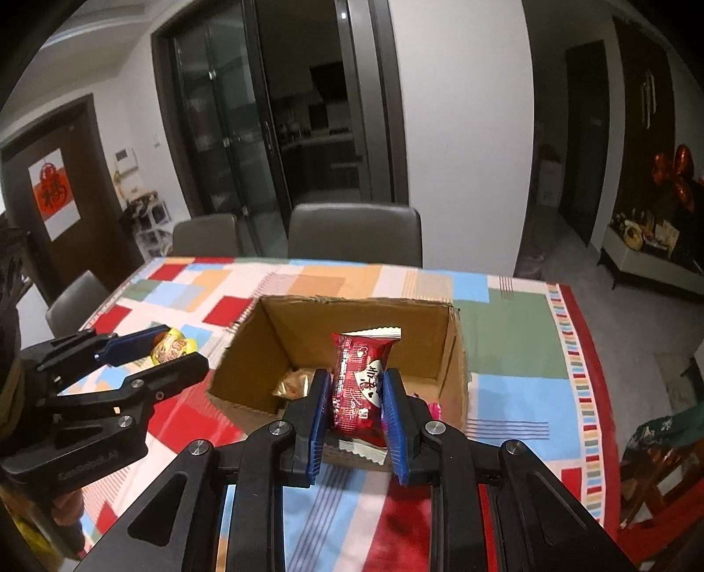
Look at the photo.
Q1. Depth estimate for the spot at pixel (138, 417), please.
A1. 80 mm.

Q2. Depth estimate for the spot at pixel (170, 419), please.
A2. 352 mm.

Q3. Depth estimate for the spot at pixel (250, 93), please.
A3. 1118 mm.

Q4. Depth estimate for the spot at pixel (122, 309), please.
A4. 648 mm.

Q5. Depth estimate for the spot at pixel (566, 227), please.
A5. 2179 mm.

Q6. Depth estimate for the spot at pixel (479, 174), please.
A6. 1050 mm.

